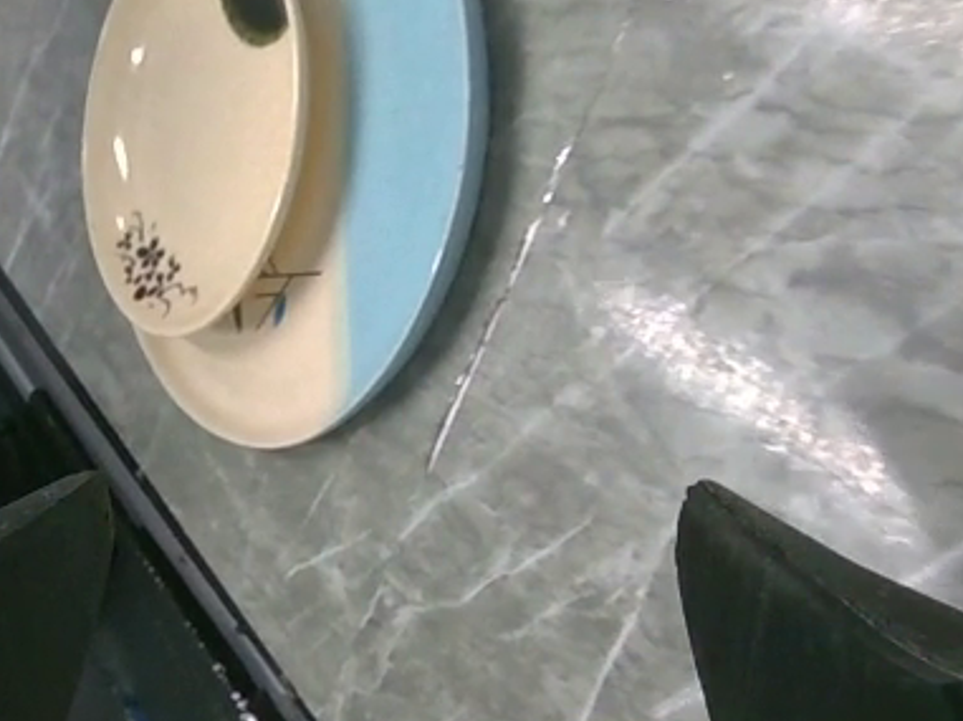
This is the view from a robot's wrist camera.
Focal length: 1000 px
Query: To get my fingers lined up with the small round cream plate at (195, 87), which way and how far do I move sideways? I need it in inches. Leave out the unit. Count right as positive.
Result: -3
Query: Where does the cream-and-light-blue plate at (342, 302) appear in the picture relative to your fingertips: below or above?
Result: above
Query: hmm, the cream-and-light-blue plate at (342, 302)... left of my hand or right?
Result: left
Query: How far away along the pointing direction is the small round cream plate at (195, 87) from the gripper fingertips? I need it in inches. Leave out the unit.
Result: 9
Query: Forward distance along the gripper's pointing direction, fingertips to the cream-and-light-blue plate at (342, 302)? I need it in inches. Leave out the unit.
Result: 5
